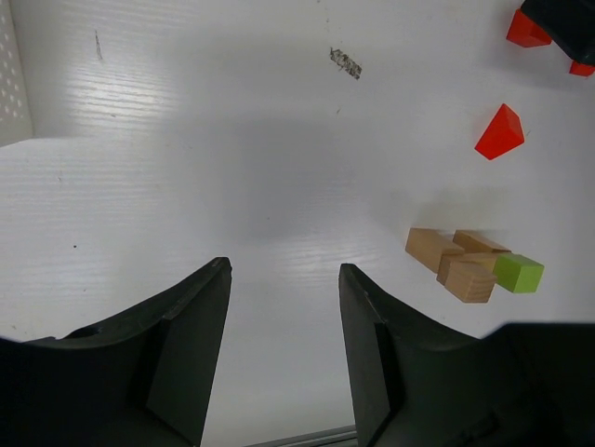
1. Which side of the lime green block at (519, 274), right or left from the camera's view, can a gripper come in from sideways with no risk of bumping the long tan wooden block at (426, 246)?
right
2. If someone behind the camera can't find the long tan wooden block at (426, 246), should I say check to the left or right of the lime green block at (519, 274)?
left
